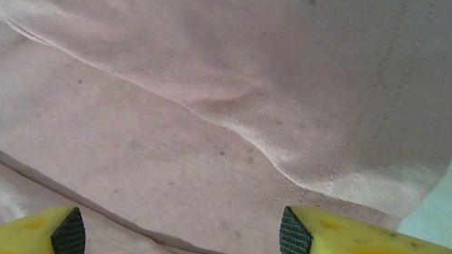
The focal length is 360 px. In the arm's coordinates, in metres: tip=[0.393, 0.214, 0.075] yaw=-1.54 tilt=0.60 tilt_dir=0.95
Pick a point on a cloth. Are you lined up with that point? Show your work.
Cloth: at (195, 49)
Going straight down, the gripper lands at: (253, 160)
Error right in the picture ≈ -0.026 m
Error up in the picture ≈ 0.045 m
Picture right, in the arm's axes = (cos(yaw), sin(yaw)) = (cos(-1.54), sin(-1.54)) = (0.031, -1.000)
Picture up, in the arm's axes = (-sin(yaw), cos(yaw)) = (1.000, 0.031)
Move = error right * picture right + error up * picture up = -0.026 * (0.031, -1.000) + 0.045 * (1.000, 0.031) = (0.044, 0.027) m
Target = tip + move = (0.393, 0.214) + (0.044, 0.027) = (0.437, 0.241) m
Distance to move = sqrt(0.044^2 + 0.027^2) = 0.052 m
Lined up (within 0.02 m)? 0.052 >= 0.02, so no
